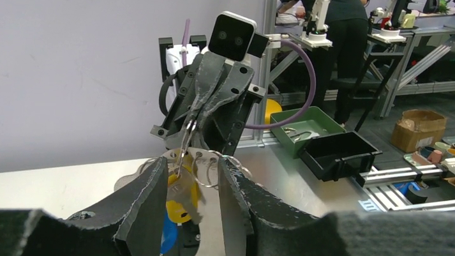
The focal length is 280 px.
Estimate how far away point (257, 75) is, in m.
0.84
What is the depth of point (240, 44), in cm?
28.5
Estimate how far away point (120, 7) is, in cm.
71.5
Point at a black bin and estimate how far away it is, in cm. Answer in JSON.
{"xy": [335, 165], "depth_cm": 72.7}
